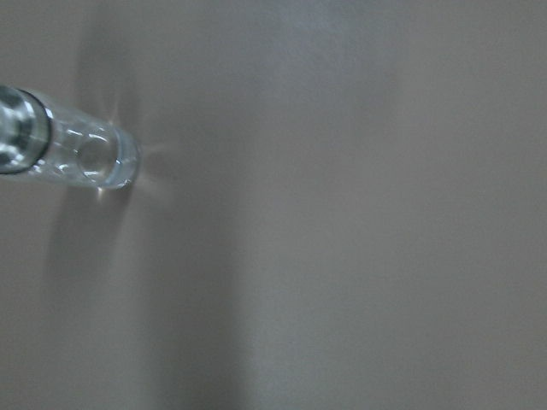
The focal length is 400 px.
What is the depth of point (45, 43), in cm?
38.2
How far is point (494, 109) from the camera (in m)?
0.381
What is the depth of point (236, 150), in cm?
38.3
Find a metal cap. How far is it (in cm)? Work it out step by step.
Location: (26, 131)
Opposite edges: (25, 92), (25, 170)
Size in the image = 170 - 92 = 78 px
Actual size ≈ 5.1 cm
Distance from the camera = focal length × actual size / size in the image = 400 × 5.1 / 78 = 26.2 cm
